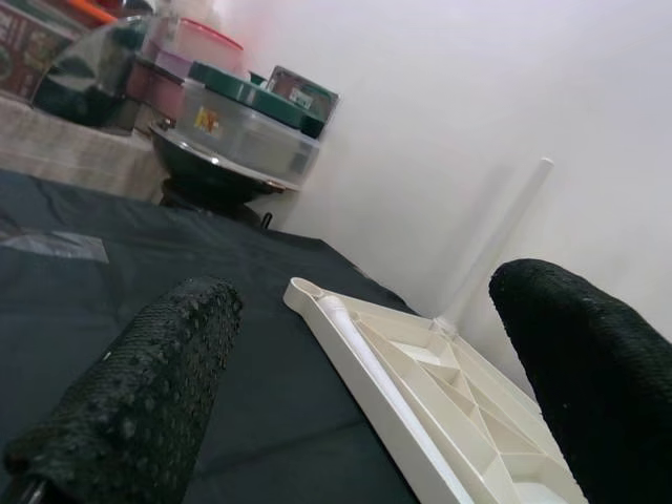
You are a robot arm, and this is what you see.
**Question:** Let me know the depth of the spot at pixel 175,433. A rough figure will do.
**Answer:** 0.07 metres

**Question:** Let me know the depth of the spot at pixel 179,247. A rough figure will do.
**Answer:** 0.66 metres

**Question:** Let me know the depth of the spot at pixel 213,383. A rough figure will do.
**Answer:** 0.08 metres

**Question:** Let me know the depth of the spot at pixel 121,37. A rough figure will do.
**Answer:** 1.12 metres

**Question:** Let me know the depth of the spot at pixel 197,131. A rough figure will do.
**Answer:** 1.10 metres

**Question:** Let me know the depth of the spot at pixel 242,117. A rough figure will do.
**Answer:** 1.02 metres

